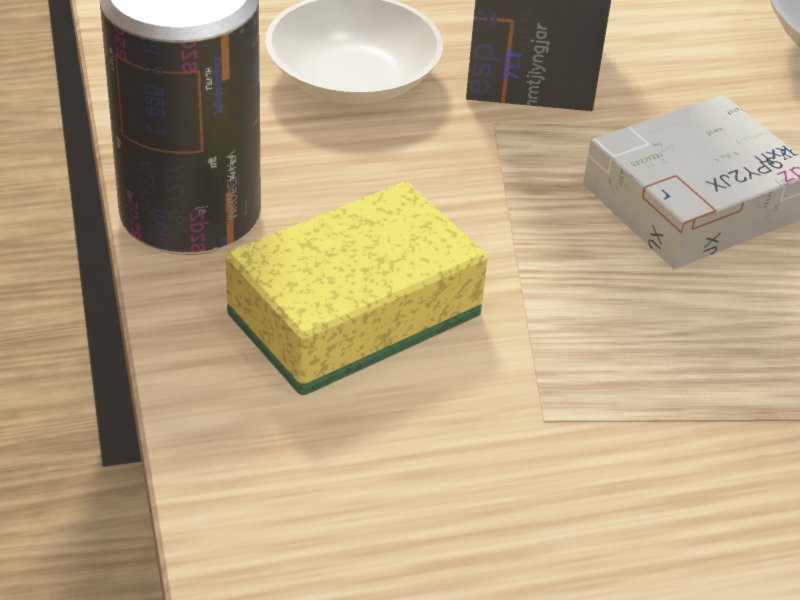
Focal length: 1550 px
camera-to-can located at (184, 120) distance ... 652mm
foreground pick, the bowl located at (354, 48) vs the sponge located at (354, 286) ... the sponge
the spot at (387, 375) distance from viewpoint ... 657mm
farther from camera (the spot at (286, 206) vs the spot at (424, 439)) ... the spot at (286, 206)
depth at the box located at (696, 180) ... 720mm
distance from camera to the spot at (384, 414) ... 641mm
